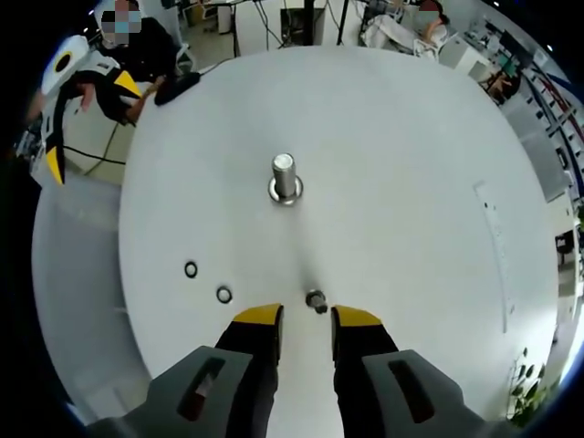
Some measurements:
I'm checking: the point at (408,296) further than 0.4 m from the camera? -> No.
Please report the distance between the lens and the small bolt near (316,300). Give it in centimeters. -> 17.6 cm.
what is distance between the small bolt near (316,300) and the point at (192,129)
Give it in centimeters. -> 29.2 cm.
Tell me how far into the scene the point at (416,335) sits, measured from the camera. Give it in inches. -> 6.7 in.
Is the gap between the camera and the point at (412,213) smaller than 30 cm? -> Yes.
